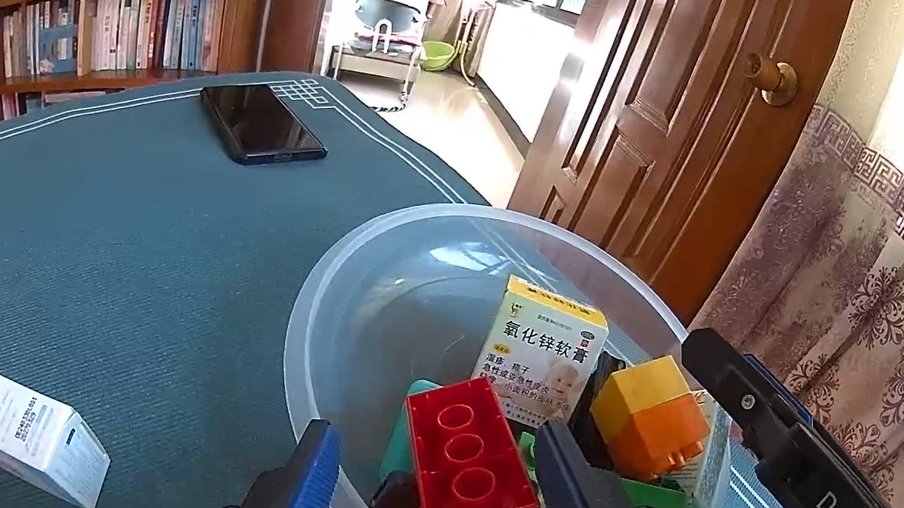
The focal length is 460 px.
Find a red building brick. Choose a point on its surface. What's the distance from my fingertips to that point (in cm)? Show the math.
Where the fingertips would meet: pixel (432, 432), depth ≈ 13.1 cm
Red building brick: pixel (467, 479), depth ≈ 11.7 cm
Forward = object depth - fingertip depth = 11.7 - 13.1 = -1.4 cm
Right of the fingertips ≈ 1.0 cm
Down from the fingertips ≈ 1.0 cm
Straight-line distance = sqrt(forward^2 + right^2 + down^2) = sqrt((-1.4)^2 + 1.0^2 + 1.0^2) = 2.0 cm
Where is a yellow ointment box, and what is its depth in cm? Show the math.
Pixel: (545, 349)
Opposite edges: (487, 338), (589, 378)
Size in the image = sqrt((589 - 487)^2 + (378 - 338)^2) = 110 px
Actual size ≈ 4.4 cm
Depth = focal length * actual size / size in the image = 460 * 4.4 / 110 = 18.4 cm
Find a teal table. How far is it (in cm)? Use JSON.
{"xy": [108, 264], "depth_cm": 20.3}
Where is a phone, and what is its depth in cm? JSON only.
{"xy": [263, 124], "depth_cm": 34.6}
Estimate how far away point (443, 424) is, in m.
0.137
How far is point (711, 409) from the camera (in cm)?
18.6
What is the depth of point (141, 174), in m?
0.266
